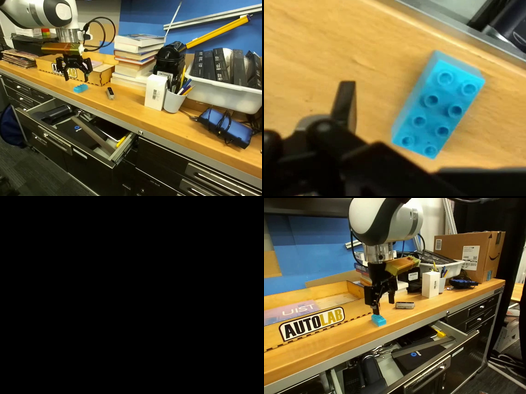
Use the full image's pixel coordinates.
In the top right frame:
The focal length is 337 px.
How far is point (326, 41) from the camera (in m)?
0.227
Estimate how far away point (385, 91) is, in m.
0.242
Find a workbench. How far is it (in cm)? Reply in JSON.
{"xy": [290, 36], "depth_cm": 22.7}
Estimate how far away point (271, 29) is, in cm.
22.5
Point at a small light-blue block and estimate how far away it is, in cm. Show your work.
Position in the image: (438, 107)
Endpoints: (412, 151), (462, 61)
Span in the image = sqrt((462 - 412)^2 + (151 - 61)^2) = 103 px
Physical span: about 7.3 cm
Depth = focal length * physical span / span in the image = 337 * 7.3 / 103 = 23.9 cm
